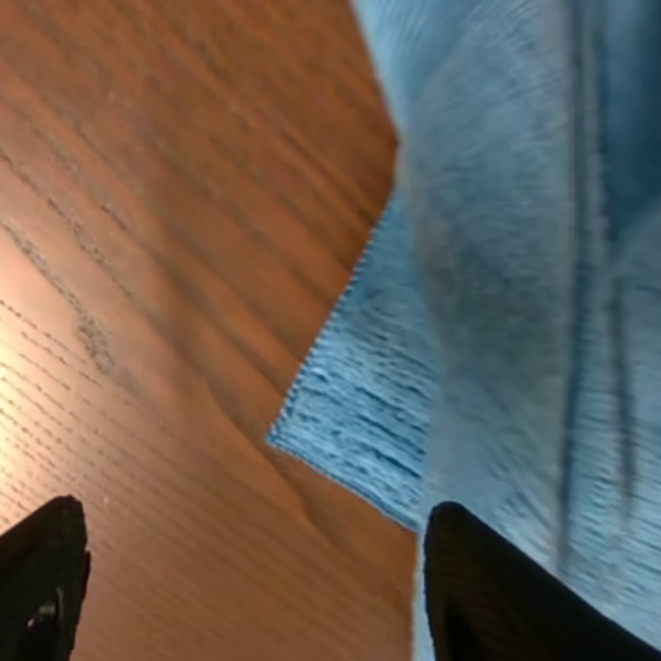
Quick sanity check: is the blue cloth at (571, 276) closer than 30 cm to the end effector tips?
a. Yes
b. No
a
